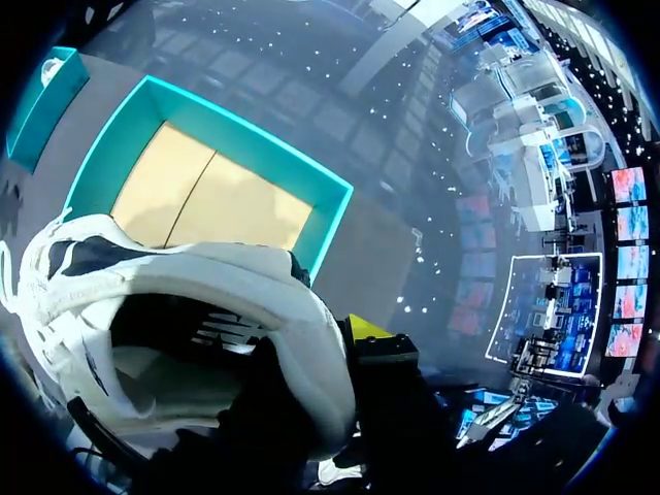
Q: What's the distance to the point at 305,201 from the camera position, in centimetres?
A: Estimated at 39.2 cm.
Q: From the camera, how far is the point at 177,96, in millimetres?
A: 195 mm from the camera.
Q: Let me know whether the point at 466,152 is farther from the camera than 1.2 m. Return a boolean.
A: False
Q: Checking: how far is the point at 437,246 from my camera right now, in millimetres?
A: It's roughly 572 mm from the lens.
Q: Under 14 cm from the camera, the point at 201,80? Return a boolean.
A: False
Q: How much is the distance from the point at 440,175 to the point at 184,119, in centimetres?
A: Roughly 66.5 cm in a straight line.
